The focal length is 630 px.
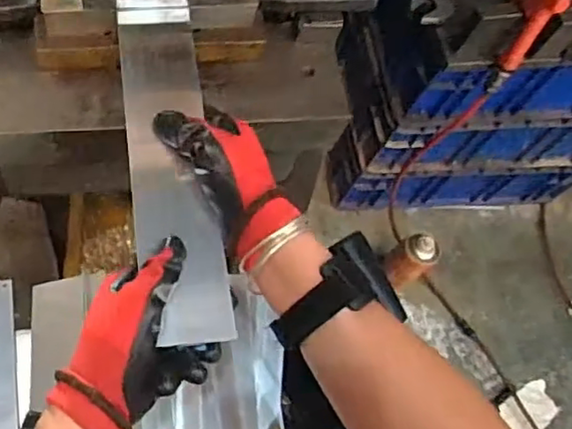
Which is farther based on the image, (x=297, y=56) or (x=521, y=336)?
(x=521, y=336)

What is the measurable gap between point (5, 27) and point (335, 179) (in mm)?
862

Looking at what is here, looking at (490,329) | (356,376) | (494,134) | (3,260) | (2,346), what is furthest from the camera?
(490,329)

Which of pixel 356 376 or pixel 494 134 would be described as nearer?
pixel 356 376

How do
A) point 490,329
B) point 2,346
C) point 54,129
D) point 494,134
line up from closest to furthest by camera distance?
point 54,129 → point 2,346 → point 494,134 → point 490,329

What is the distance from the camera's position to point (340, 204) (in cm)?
136.7

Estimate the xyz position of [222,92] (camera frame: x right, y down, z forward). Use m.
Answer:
(-0.061, -0.115, 0.590)

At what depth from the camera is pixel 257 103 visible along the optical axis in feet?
1.95

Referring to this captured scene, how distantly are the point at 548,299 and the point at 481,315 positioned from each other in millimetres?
152

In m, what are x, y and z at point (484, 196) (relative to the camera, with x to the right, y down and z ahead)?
(0.397, -0.041, 1.399)

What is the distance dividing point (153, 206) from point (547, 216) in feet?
3.91

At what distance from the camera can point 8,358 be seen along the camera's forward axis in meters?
0.58

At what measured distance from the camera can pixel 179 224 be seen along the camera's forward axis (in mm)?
454

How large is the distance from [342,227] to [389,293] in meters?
0.82

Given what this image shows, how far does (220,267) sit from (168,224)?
0.160ft

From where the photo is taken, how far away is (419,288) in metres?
1.30

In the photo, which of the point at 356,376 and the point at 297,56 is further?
the point at 297,56

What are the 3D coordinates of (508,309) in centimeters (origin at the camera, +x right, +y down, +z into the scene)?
(43.5, 18.7, 139.6)

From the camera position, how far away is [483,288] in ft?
4.68

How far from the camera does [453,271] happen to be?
134.8cm

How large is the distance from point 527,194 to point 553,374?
0.35m

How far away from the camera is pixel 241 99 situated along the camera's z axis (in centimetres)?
59.1

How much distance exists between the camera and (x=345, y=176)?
1287 millimetres
